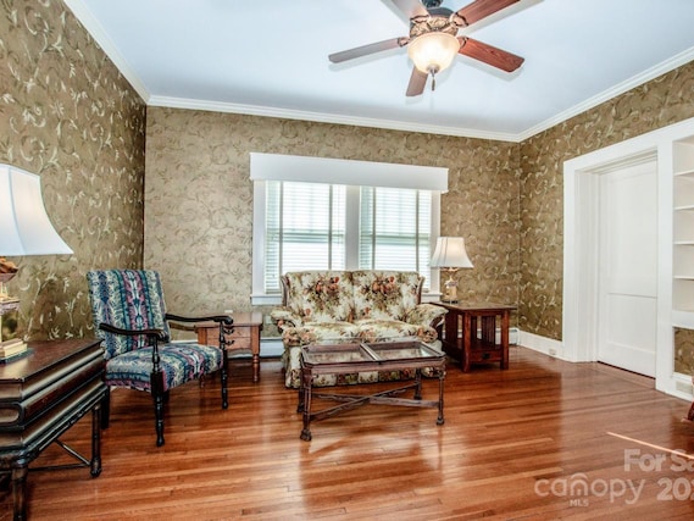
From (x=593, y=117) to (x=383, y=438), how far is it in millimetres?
3841

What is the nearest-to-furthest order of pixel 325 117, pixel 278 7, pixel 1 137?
pixel 1 137, pixel 278 7, pixel 325 117

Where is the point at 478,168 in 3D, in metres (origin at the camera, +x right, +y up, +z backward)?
(1.72, 1.19, -4.90)

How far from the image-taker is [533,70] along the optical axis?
10.9 feet

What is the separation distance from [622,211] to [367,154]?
9.32 ft

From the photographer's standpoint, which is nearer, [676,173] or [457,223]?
[676,173]

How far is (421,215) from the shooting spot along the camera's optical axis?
186 inches

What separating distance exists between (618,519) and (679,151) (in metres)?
2.98

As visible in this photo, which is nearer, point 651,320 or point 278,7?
point 278,7

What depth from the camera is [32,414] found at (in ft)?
4.66

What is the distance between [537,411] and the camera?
108 inches

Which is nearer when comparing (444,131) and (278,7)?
(278,7)

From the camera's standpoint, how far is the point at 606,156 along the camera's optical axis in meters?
3.72

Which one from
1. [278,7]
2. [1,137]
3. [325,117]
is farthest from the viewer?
[325,117]

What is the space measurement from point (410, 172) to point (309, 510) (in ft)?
12.3

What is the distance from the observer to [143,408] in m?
2.86

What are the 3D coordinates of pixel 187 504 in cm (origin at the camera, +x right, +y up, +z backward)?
(-71, -109, -172)

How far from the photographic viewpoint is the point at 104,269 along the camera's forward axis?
10.3 feet

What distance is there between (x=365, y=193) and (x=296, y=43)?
1.90 metres

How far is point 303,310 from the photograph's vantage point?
3.89 m

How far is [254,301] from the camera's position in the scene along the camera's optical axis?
4292 millimetres

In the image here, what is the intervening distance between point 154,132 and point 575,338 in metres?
5.07

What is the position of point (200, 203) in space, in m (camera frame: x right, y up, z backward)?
(-1.59, 0.62, -4.19)
